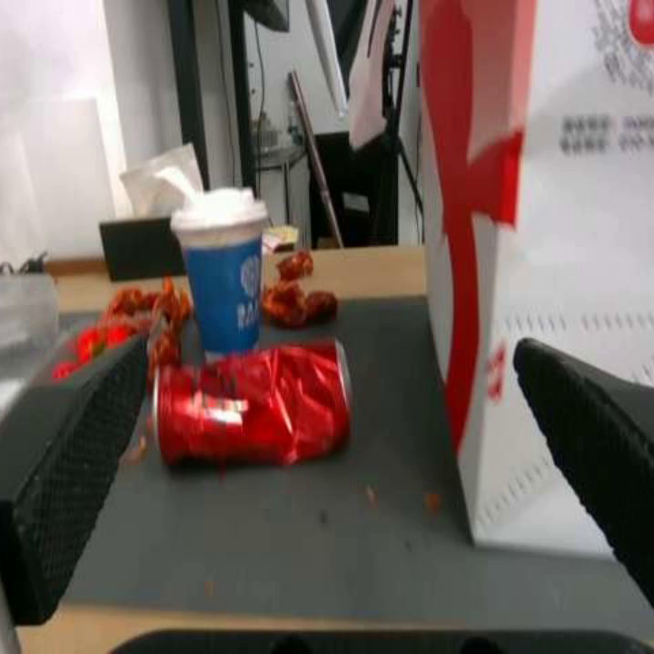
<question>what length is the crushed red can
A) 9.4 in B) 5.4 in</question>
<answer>B</answer>
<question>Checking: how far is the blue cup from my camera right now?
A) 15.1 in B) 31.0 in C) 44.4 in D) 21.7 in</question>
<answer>A</answer>
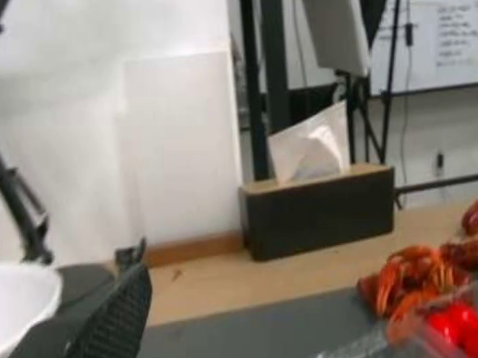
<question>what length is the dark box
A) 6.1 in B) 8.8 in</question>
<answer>B</answer>
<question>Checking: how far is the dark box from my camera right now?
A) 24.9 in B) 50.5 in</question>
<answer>A</answer>
